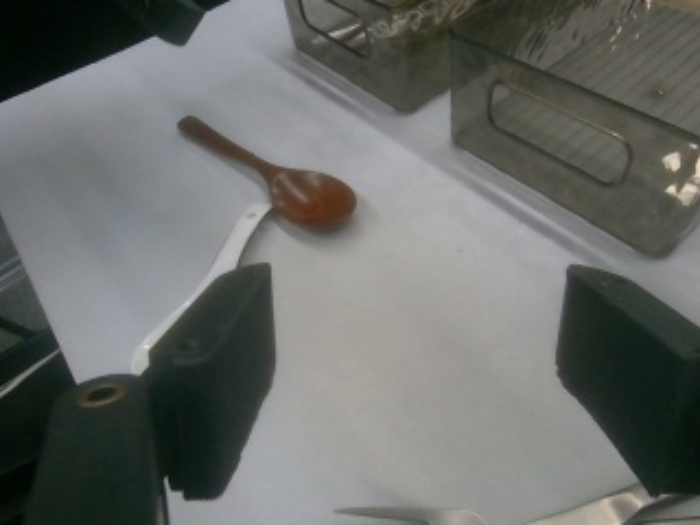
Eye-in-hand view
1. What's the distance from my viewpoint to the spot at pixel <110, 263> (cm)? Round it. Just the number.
30
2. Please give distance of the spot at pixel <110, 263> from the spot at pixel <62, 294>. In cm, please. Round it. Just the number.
3
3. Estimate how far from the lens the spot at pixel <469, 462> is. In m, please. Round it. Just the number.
0.20
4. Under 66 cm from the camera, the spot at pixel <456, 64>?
yes
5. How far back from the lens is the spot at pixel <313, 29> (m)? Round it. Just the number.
0.37
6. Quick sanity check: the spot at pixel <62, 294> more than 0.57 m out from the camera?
no
